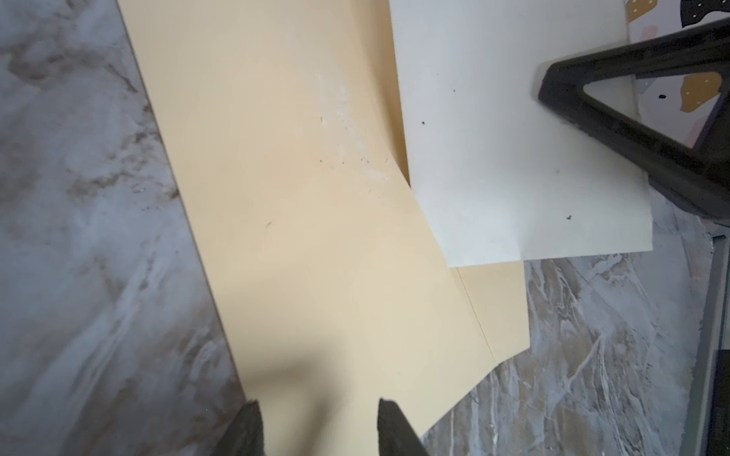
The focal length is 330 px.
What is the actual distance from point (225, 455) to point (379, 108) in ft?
0.466

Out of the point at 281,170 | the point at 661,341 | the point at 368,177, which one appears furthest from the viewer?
the point at 661,341

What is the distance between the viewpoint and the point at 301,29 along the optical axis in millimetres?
146

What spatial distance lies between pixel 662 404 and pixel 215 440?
306 mm

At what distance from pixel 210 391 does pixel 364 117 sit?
12.0cm

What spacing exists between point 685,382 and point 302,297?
338mm

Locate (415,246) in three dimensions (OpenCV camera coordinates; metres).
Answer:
(0.021, 0.008, 0.153)

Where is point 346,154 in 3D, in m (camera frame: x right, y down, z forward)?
(-0.009, -0.029, 0.142)

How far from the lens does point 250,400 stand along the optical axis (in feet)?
0.309

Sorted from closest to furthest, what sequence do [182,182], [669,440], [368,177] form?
[182,182] → [368,177] → [669,440]

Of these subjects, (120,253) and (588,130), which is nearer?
(120,253)

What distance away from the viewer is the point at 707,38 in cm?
13.5

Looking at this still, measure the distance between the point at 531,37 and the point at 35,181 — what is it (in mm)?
191

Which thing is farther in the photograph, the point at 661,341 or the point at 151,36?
the point at 661,341

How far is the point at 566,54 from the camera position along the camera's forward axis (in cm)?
15.8

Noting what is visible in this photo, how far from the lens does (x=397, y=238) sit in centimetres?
14.7

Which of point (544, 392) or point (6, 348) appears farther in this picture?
point (544, 392)

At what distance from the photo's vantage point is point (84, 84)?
88mm

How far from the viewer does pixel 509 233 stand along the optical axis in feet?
0.540

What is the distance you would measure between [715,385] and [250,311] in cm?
40.3

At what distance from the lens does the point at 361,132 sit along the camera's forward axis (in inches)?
5.94

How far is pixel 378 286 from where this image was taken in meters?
0.133

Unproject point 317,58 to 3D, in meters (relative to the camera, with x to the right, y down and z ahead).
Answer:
(-0.022, -0.069, 0.147)
